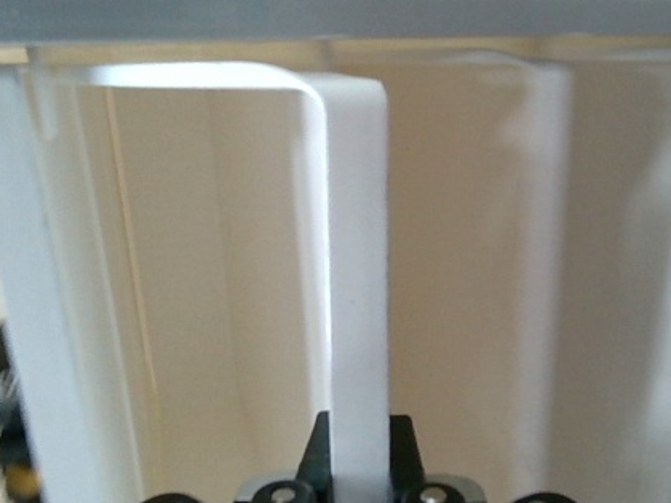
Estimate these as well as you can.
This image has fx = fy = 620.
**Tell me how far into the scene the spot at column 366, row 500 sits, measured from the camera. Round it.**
Approx. 13 centimetres

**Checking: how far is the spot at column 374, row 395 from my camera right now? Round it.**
Approx. 13 centimetres

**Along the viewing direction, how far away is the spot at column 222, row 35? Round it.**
Approx. 13 centimetres

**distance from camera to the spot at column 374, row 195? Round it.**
Approx. 12 centimetres

